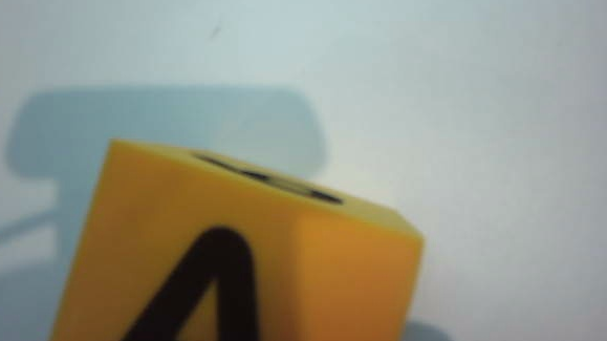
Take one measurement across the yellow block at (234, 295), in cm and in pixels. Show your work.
Real span ≈ 4.9 cm
Edges: (76, 253), (399, 339)
Span in pixels = √((399 − 76)² + (339 − 253)²) = 334 px
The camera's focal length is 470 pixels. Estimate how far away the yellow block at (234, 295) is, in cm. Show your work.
Distance from the camera = focal length × real span ÷ span in pixels = 470 × 4.9 ÷ 334 = 6.9 cm
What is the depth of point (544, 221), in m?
0.112
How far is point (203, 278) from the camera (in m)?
0.069
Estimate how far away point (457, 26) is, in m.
0.119
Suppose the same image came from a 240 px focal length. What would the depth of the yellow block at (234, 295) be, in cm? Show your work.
Distance from the camera = focal length × real span ÷ span in pixels = 240 × 4.9 ÷ 334 = 3.5 cm
